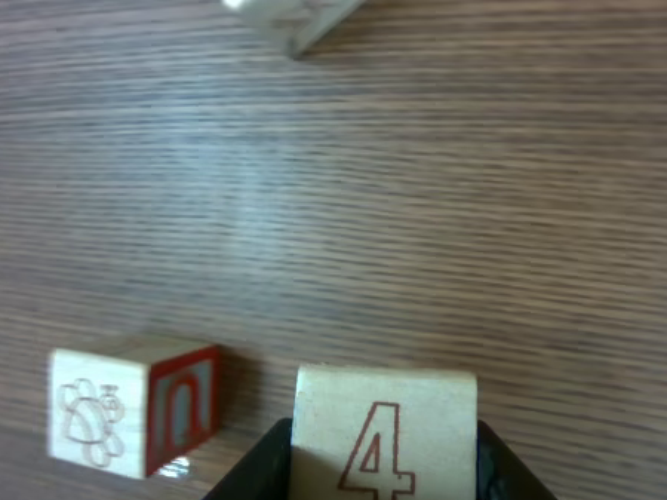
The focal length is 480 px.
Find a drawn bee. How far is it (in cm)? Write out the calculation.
Pixel: (94, 413)
Edge pixels: (91, 385), (91, 463)
Span in the image = 463 - 385 = 78 px
Real span ~ 2.1 cm
Depth = focal length * real span / span in the image = 480 * 2.1 / 78 = 12.9 cm
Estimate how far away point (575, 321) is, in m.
0.118
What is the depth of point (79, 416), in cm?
12.2
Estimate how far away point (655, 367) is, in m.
0.114
